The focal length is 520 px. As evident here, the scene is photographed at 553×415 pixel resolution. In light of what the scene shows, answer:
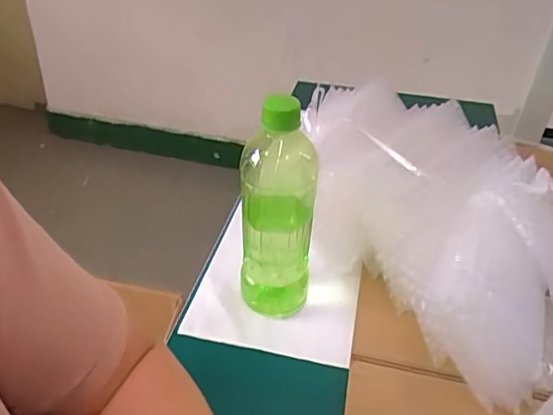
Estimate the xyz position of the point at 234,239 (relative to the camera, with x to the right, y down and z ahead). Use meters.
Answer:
(-0.047, 0.036, 0.589)

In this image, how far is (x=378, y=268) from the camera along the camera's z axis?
50.0 centimetres

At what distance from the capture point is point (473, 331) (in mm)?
386

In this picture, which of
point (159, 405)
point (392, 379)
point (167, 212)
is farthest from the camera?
point (167, 212)

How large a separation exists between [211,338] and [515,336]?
253mm

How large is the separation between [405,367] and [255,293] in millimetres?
150

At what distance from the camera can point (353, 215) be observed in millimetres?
476

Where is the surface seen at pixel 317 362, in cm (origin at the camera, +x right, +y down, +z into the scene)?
(3.6, 13.6, 46.0)

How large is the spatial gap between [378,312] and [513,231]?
0.14m

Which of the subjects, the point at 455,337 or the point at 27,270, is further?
the point at 455,337

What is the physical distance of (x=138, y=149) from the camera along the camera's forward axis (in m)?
1.82

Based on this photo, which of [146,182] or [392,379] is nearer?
[392,379]

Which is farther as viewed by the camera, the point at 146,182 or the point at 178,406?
the point at 146,182

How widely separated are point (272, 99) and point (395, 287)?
8.20 inches

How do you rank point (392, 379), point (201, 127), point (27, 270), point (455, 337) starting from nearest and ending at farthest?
point (27, 270) → point (455, 337) → point (392, 379) → point (201, 127)

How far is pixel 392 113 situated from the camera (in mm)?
579

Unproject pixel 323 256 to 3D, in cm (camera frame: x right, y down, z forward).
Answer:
(4.8, 5.0, 53.1)

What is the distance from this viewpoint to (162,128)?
171.8cm

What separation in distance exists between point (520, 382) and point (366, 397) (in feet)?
0.40

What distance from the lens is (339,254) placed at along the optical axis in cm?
51.9

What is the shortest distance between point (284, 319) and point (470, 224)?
18.9 cm

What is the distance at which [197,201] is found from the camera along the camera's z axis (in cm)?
174.1

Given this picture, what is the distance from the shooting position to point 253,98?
138.5 centimetres
